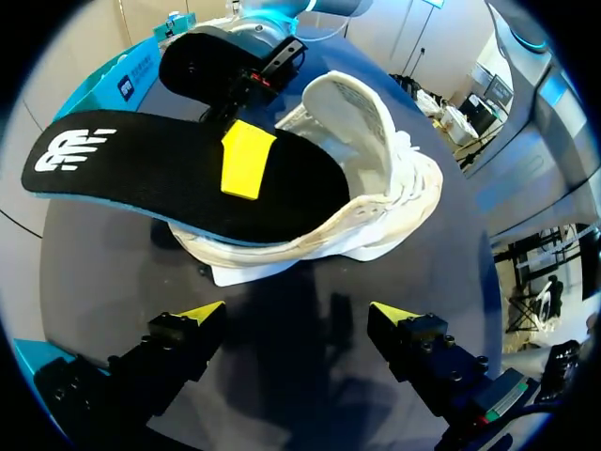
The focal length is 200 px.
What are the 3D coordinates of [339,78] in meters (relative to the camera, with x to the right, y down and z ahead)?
(0.022, -0.084, 0.085)

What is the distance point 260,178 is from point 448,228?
0.271 m

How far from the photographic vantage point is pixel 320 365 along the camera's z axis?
0.165 meters

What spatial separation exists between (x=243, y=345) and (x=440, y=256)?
0.261m

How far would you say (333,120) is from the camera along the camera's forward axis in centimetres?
12.3

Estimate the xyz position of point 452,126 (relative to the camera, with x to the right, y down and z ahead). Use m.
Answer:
(1.621, -1.095, 1.413)

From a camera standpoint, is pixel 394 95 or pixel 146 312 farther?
pixel 394 95

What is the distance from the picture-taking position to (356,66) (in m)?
0.374

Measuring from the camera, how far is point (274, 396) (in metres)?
0.149

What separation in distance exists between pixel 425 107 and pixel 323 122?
2.220m

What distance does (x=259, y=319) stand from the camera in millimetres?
177

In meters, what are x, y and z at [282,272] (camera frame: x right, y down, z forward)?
(-0.017, 0.042, 0.194)

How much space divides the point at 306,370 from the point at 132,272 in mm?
228

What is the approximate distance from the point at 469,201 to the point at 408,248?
0.189 meters

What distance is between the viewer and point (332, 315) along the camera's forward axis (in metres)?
0.184

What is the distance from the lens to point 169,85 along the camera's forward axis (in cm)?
10.7

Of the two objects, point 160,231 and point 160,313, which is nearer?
point 160,313

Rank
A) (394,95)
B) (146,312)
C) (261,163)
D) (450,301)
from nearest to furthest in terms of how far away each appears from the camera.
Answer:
(261,163) → (146,312) → (450,301) → (394,95)

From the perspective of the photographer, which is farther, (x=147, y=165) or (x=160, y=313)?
(x=160, y=313)

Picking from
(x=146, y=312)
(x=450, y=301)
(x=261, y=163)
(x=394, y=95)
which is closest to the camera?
(x=261, y=163)

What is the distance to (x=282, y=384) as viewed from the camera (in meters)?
0.155

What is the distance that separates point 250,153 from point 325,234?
2.51 inches

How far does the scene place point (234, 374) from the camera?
154mm
